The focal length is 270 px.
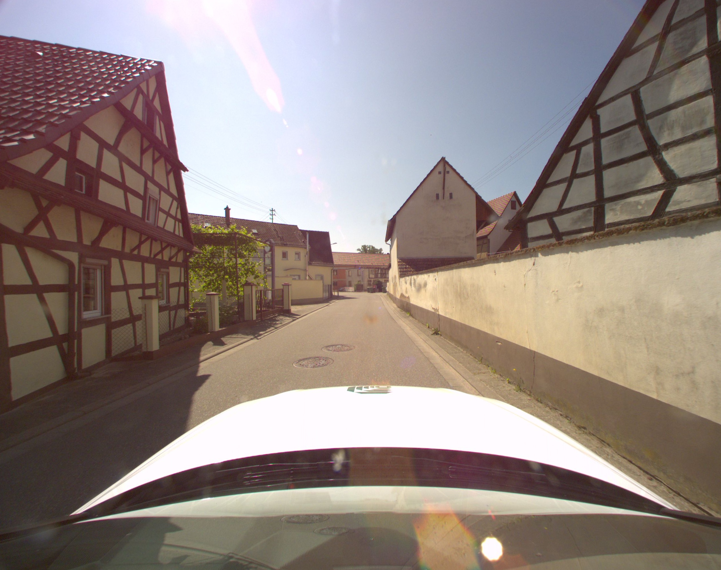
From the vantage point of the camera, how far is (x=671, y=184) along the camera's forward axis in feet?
20.7

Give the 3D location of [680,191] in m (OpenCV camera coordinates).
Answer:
(7.21, -2.08, 6.17)

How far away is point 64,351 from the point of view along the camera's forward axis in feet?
14.4

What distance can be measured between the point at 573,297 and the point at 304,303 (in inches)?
899

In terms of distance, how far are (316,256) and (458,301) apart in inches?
1113

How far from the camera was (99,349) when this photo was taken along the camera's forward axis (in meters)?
5.25

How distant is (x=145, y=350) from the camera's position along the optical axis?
586cm

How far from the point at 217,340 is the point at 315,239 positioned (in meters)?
28.1

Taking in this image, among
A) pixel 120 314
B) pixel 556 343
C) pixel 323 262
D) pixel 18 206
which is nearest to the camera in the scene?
pixel 556 343

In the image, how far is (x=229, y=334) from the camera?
8891 millimetres

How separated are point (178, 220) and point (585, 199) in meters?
12.9

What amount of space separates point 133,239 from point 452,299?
7821 millimetres

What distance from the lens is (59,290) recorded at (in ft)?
14.3

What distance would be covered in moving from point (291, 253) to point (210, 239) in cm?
1769

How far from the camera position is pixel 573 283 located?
2.73 metres

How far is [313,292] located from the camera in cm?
2536

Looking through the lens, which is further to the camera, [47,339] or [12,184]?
[47,339]

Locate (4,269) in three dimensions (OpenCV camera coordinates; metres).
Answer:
(-4.75, -0.18, 3.55)

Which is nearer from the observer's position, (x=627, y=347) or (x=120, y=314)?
(x=627, y=347)

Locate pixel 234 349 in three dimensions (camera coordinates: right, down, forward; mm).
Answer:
(-3473, 1737, 7134)

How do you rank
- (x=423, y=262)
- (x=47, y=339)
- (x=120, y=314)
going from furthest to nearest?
1. (x=423, y=262)
2. (x=120, y=314)
3. (x=47, y=339)

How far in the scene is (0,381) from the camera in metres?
3.43

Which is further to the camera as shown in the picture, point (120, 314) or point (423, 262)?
point (423, 262)
